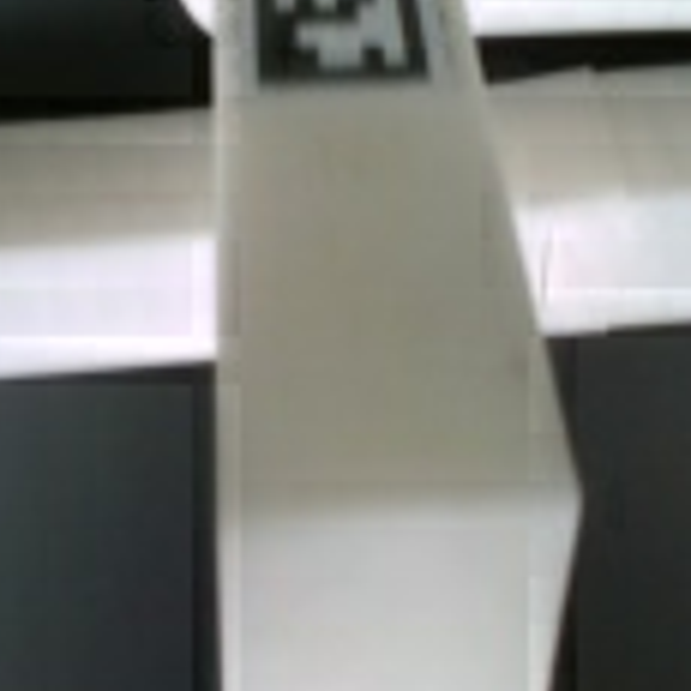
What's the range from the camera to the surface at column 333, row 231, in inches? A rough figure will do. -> 4in
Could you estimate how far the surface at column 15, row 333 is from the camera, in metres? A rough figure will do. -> 0.22m
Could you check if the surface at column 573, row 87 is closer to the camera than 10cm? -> no
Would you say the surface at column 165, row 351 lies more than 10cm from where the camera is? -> yes
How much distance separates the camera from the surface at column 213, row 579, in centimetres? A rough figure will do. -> 29cm
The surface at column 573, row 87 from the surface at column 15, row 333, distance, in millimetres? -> 136mm
